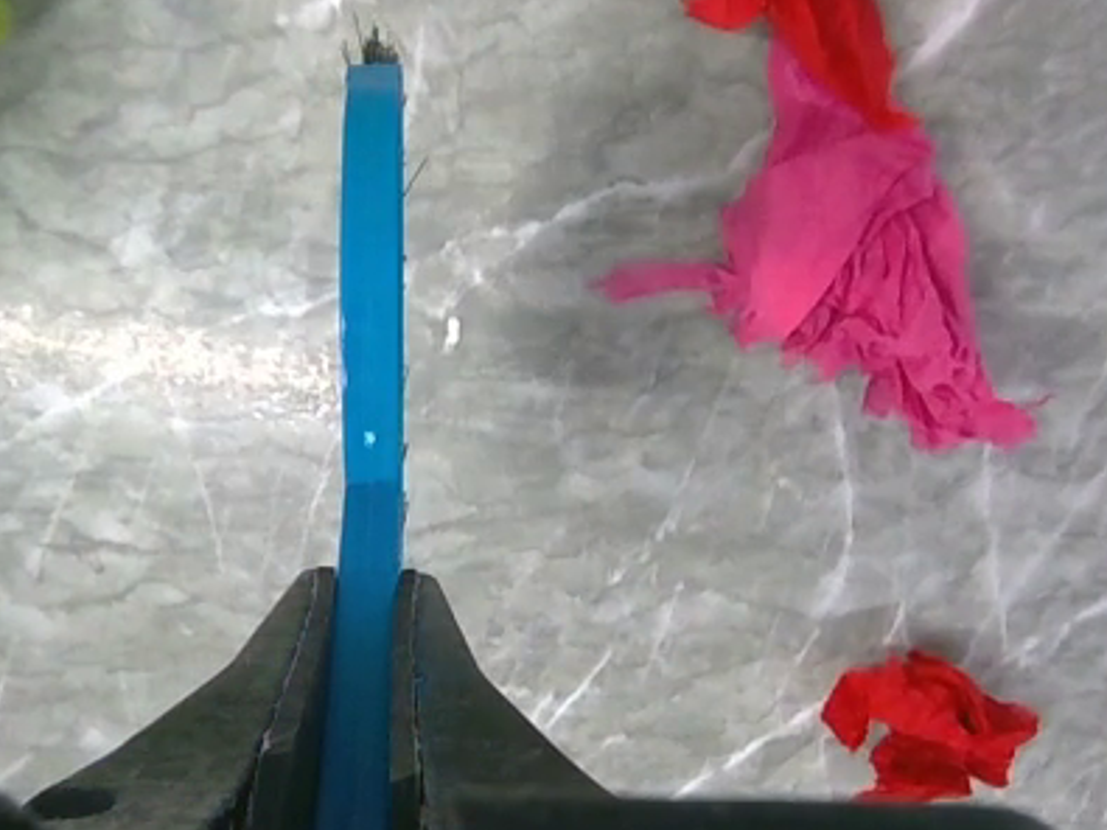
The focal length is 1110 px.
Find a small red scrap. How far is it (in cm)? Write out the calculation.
Pixel: (929, 724)
Endpoints: (835, 682), (1004, 783)
Span in the image = sqrt((1004 - 835)**2 + (783 - 682)**2) = 197 px
Actual span ~ 4.8 cm
Depth = focal length * actual span / span in the image = 1110 * 4.8 / 197 = 27.0 cm
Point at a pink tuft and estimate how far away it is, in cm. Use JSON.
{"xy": [864, 270], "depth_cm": 24.6}
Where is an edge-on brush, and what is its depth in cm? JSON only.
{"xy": [374, 326], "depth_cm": 14.5}
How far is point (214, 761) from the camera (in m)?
0.083
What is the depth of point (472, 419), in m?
0.292
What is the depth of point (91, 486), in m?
0.325
